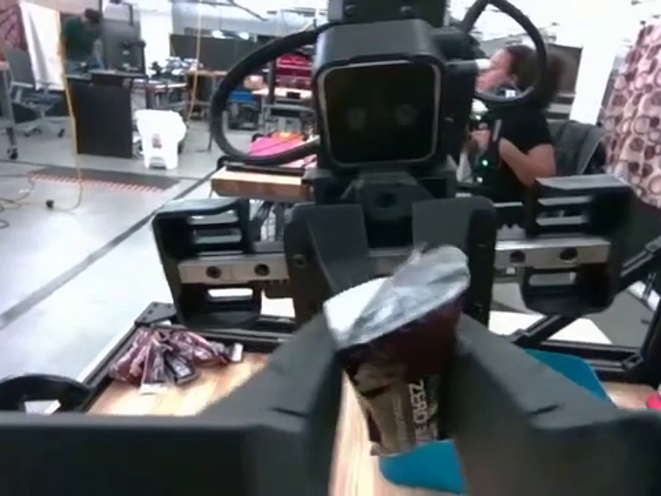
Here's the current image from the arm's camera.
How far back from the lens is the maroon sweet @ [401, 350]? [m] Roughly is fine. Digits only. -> 0.09
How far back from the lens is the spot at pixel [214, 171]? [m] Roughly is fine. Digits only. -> 5.12
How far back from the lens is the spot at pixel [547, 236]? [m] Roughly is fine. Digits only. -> 0.18
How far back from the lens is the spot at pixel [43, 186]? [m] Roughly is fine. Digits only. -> 4.20
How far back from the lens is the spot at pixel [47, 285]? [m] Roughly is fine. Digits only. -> 2.57
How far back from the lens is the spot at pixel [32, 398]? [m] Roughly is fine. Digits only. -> 0.49
